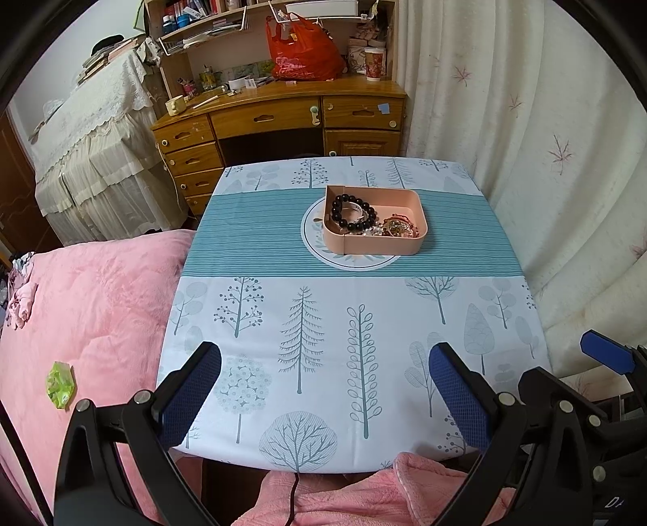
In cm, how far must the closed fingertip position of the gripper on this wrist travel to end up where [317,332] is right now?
22.4

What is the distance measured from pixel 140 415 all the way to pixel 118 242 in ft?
3.098

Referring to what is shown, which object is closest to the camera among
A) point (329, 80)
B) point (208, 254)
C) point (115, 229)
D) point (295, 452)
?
point (295, 452)

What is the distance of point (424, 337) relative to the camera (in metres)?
0.332

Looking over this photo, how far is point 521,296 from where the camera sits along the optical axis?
1.141ft

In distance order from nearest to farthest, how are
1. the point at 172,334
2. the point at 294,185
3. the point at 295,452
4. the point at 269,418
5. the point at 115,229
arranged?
the point at 295,452, the point at 269,418, the point at 172,334, the point at 294,185, the point at 115,229

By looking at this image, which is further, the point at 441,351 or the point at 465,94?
the point at 465,94

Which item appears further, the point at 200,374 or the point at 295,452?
the point at 295,452

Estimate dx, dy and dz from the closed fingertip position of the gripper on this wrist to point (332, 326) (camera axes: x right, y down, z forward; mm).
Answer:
(16, 40, 223)

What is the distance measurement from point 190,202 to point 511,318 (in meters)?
1.523

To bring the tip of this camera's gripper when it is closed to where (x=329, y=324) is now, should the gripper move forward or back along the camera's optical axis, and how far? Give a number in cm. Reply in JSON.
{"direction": "forward", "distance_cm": 22.4}

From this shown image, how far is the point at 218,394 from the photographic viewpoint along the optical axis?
304 millimetres

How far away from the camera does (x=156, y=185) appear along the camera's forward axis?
1.084 m

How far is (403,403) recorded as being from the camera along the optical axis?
285 mm

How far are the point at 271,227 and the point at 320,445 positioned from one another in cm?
38.2

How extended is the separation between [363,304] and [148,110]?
4.684 feet

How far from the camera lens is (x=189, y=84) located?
3.139 feet

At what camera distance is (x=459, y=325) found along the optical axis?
33.6 centimetres

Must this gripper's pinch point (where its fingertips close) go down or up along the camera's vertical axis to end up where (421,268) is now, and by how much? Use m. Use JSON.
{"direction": "up", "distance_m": 0.045}

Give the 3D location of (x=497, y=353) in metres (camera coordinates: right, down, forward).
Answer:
(0.273, 0.123, 0.303)

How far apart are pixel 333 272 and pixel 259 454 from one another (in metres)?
0.298

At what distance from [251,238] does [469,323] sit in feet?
1.347

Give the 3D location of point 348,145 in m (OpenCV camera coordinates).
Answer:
(0.119, -0.571, 0.993)

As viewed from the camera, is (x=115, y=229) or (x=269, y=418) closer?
(x=269, y=418)

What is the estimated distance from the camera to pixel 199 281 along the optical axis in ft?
1.346

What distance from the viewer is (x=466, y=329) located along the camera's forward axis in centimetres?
33.1

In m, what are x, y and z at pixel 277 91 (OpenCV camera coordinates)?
(-0.187, -0.771, 0.830)
